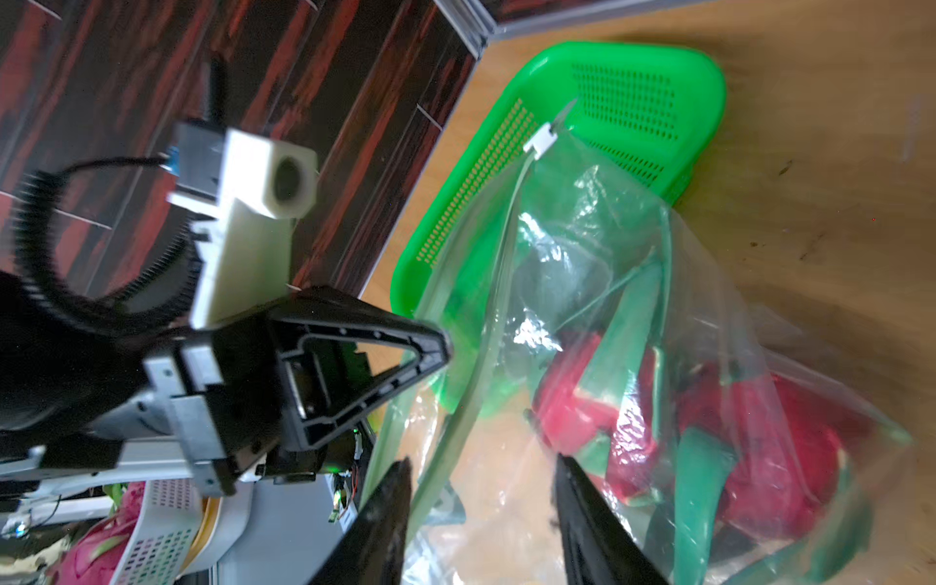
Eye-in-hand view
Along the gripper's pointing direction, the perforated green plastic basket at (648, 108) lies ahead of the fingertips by 12.5 inches.
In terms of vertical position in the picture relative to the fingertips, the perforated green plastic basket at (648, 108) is further up.
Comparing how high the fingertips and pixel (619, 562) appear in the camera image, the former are higher.
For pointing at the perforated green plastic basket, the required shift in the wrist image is up.
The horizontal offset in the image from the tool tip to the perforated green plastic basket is 6.9 inches right.
